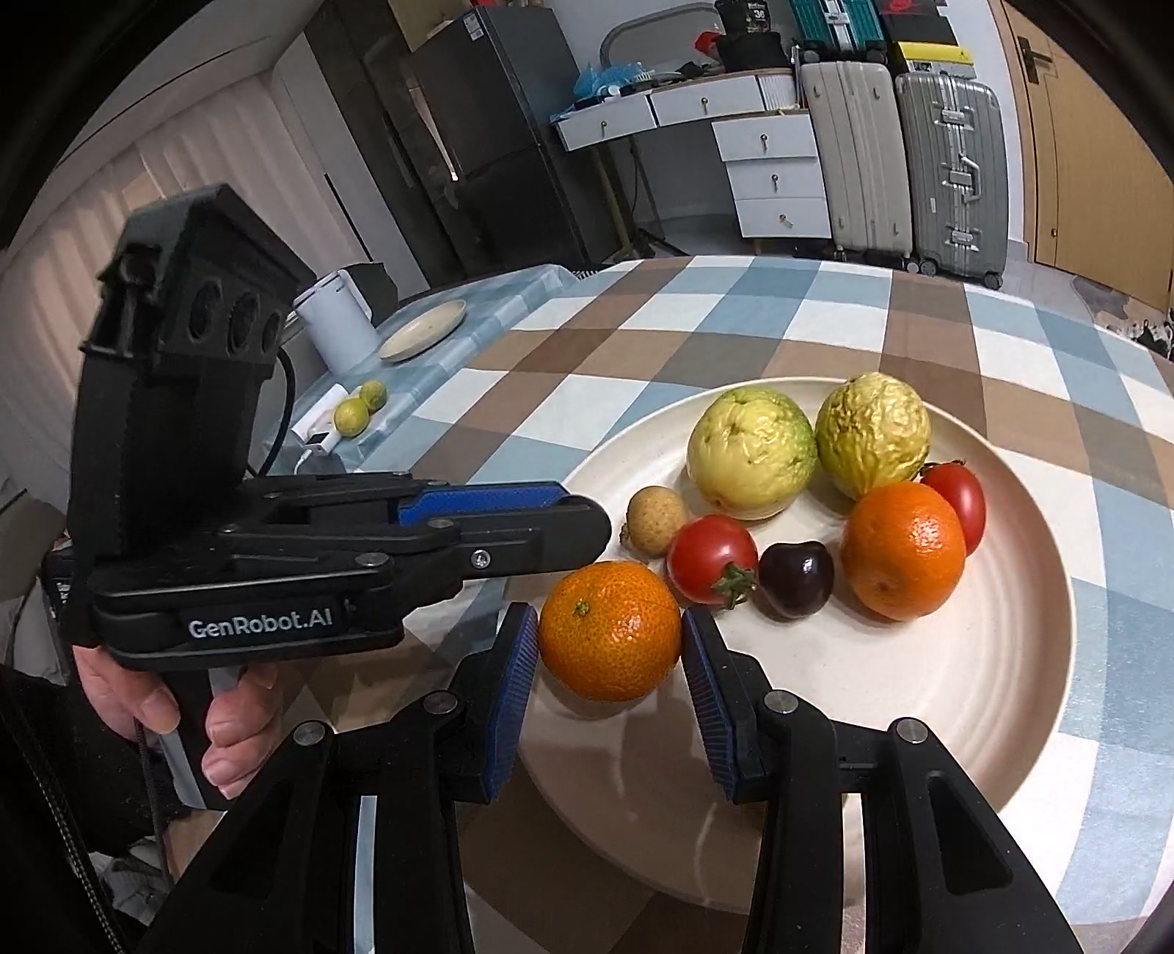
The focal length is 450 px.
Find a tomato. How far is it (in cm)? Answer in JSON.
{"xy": [711, 561], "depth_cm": 16.8}
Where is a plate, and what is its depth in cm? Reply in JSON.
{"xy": [434, 326], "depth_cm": 91.7}
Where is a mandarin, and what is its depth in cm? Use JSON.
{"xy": [902, 548], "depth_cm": 13.2}
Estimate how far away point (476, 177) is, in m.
2.234
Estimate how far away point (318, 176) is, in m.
2.448
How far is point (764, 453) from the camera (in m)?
0.176
